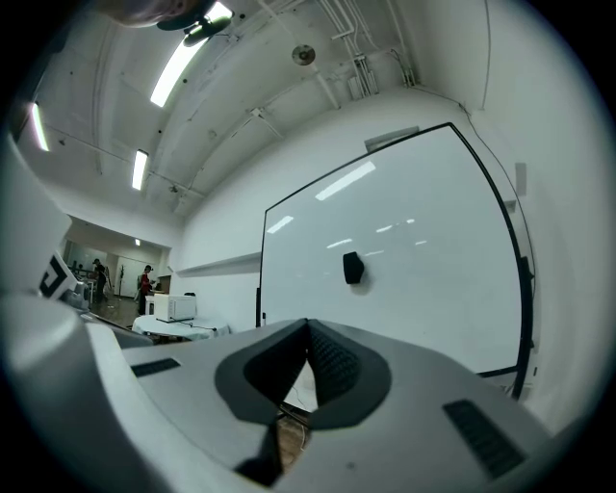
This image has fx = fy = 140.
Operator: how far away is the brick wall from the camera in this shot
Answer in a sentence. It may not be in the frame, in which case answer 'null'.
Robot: null
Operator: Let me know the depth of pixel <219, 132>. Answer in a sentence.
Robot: That's 1.75 m.
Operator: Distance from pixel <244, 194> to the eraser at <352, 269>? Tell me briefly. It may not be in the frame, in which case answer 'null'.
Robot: roughly 1.78 m
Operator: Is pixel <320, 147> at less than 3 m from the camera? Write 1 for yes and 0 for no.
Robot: 1
